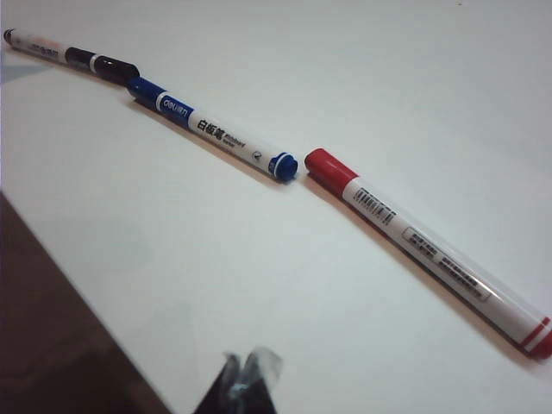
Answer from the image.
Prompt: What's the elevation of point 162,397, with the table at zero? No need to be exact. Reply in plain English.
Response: It's 0 centimeters up.

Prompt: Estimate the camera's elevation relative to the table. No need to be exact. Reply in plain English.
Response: The camera is at 17 centimeters.

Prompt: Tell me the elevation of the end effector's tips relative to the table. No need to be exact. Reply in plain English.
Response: The tips are 7 centimeters up.

